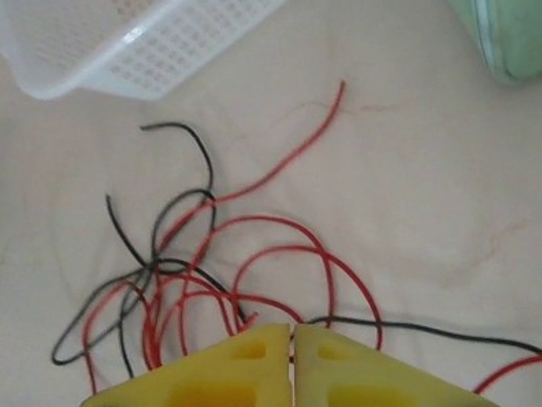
Measured in 3D, the distance from the spot at (511, 29) to the spot at (429, 141) is 9.6cm.
The camera's distance to the spot at (496, 166) comes out to 30.9cm.
The 3D distance between the spot at (496, 166) and the spot at (145, 248) comes to 24.4cm.
Measured point to point, the spot at (126, 199) and the spot at (25, 306) are 11.6cm apart.
Of the spot at (511, 29) and the spot at (456, 306), the more remote from the camera is the spot at (456, 306).
Of the spot at (25, 306) and the spot at (429, 141), the one with the larger depth is the spot at (25, 306).
The spot at (126, 199) appears at a camera distance of 41.4cm.
From the viewpoint of this photo, the spot at (145, 248) is 39.5cm away.
